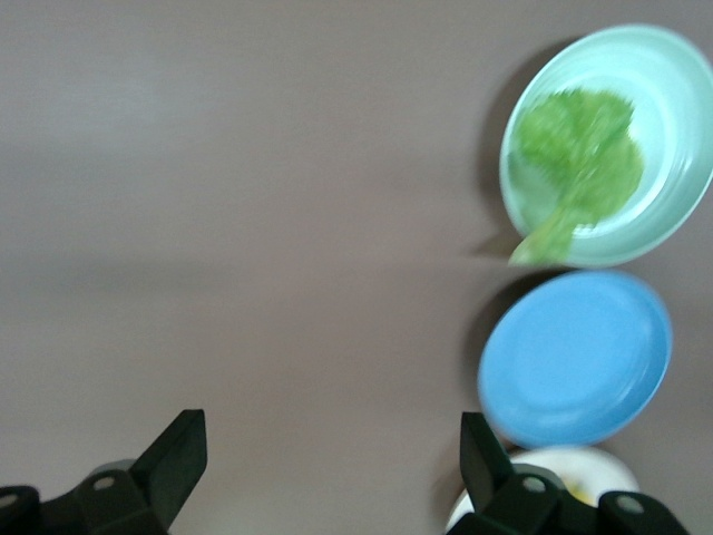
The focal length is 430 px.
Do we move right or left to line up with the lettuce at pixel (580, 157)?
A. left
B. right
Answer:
B.
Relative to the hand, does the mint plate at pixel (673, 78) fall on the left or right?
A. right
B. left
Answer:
A.
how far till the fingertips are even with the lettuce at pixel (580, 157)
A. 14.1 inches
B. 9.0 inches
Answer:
B.
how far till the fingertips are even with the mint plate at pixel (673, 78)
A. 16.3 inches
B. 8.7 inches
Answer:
B.
